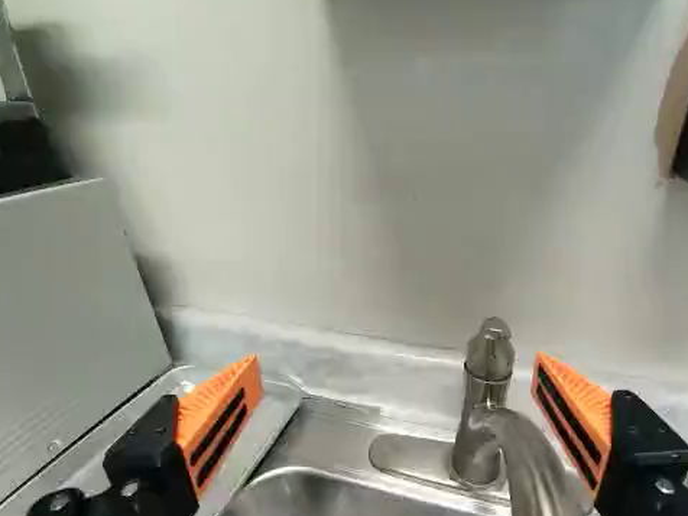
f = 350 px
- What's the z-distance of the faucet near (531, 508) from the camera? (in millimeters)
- 161 millimeters
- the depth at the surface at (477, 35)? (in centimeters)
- 31.8 centimeters
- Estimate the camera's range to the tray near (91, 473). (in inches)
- 17.3 inches
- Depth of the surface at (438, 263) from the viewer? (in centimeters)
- 41.3 centimeters
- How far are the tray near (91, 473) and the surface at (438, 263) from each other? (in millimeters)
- 494 millimeters
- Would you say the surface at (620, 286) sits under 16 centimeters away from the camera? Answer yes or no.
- no
